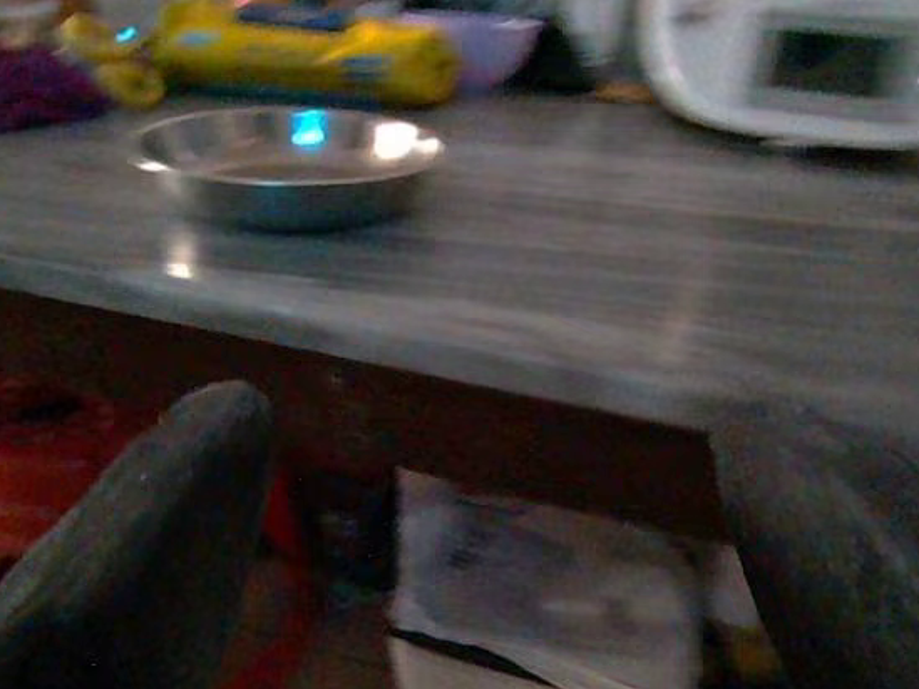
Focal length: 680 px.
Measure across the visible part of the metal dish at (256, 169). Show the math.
Real span ≈ 13.3 cm
Edge pixels: (144, 169), (427, 169)
Span in pixels = 427 − 144 = 283 px
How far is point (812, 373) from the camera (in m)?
0.234
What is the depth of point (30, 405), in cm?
61.6
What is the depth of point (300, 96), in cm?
56.4
